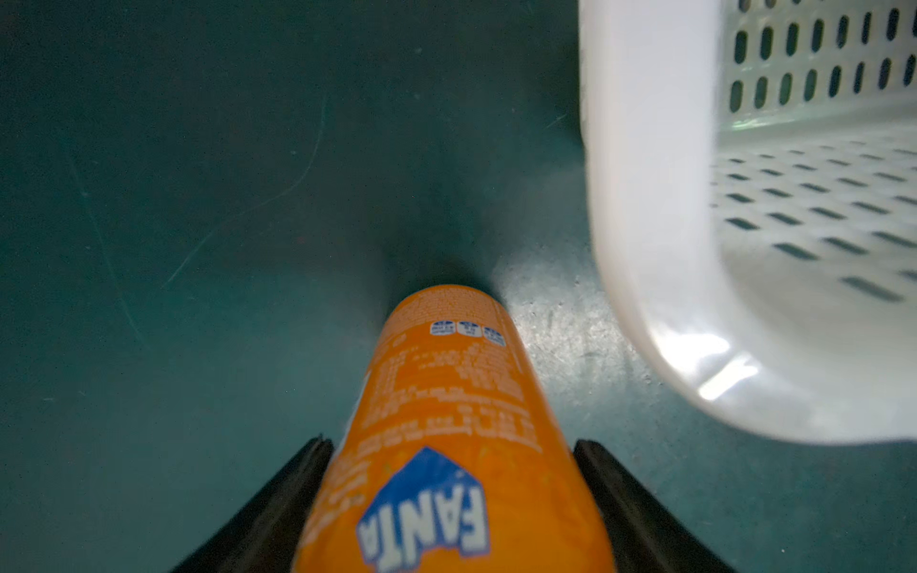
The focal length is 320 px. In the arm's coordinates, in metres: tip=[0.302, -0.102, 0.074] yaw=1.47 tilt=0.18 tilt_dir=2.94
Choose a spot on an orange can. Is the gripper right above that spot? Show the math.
Orange can: pixel (453, 486)
Going straight down, the gripper lands at: (451, 347)
Error right in the picture ≈ -0.001 m
Error up in the picture ≈ 0.027 m (measured parallel to the ground, though from here the point appears below the landing spot)
Picture right, in the arm's axes = (cos(yaw), sin(yaw)) = (cos(1.47), sin(1.47)) = (0.101, 0.995)
Picture up, in the arm's axes = (-sin(yaw), cos(yaw)) = (-0.995, 0.101)
Move = error right · picture right + error up · picture up = -0.001 · (0.101, 0.995) + 0.027 · (-0.995, 0.101) = (-0.027, 0.002) m
Goal = tip + move = (0.302, -0.102) + (-0.027, 0.002) = (0.275, -0.100) m
Distance to move = √((-0.027)² + 0.002²) = 0.027 m
Lined up (within 0.02 m)? 0.027 ≥ 0.02, so no
